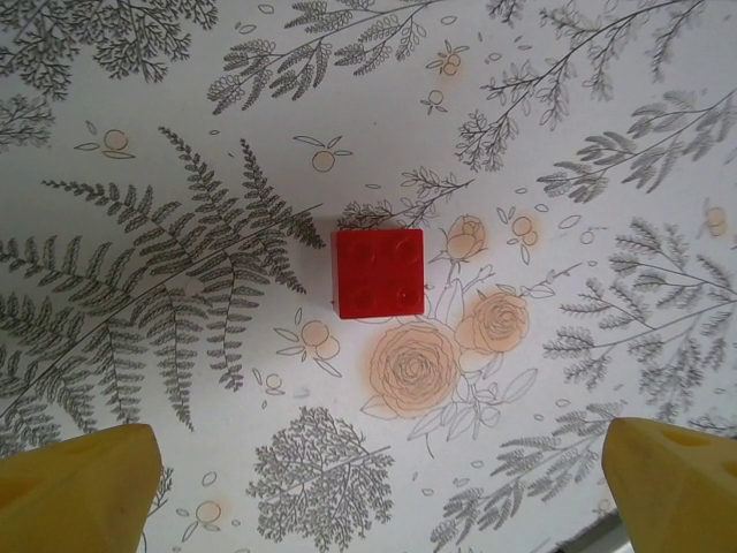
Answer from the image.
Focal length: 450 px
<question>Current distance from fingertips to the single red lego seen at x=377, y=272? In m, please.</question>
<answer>0.075 metres</answer>
